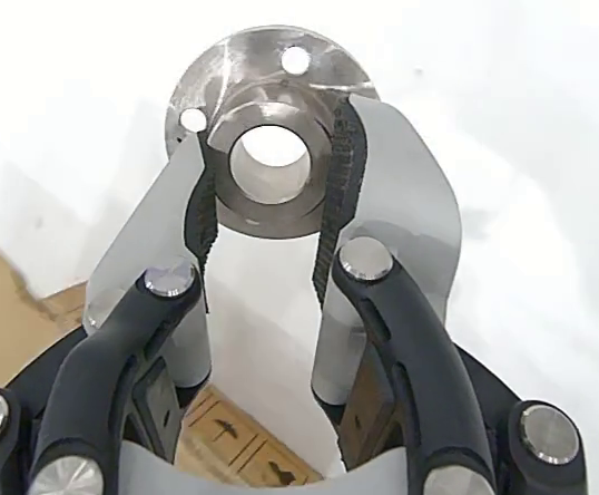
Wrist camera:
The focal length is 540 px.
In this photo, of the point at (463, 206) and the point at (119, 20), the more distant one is the point at (119, 20).
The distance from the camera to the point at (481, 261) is 26.1 centimetres.
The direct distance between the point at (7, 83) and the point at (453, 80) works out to 34.8 centimetres.
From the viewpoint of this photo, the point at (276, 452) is 36.0 centimetres away.
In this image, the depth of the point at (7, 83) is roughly 39.7 centimetres.
